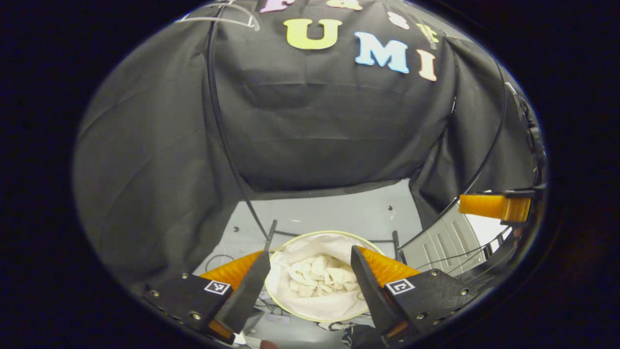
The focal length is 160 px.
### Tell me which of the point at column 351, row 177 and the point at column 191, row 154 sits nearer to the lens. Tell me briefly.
The point at column 191, row 154, it seems.

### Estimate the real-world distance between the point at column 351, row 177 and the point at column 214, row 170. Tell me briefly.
Just about 38.6 inches.

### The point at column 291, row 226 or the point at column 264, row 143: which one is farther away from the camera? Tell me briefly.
The point at column 291, row 226 is deeper.

